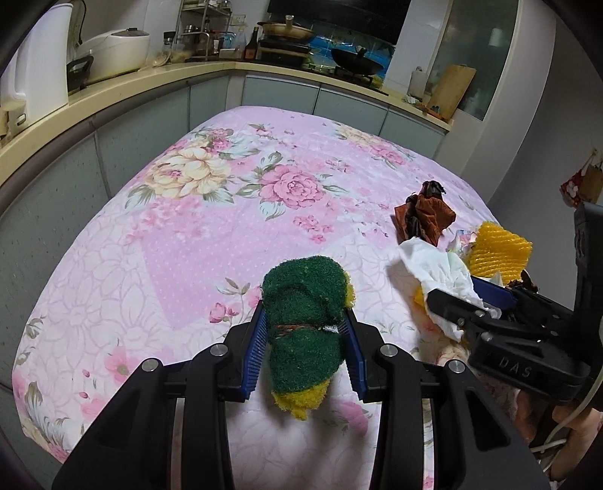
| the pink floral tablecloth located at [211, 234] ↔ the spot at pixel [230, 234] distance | 1.6 centimetres |
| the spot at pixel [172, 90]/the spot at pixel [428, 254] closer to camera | The spot at pixel [428, 254] |
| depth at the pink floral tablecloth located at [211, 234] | 18.4 centimetres |
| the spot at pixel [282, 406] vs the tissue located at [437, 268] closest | The spot at pixel [282, 406] |
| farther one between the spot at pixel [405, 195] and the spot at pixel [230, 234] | The spot at pixel [405, 195] |
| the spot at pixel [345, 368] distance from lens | 13.1 centimetres |
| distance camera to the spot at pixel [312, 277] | 9.7 centimetres |
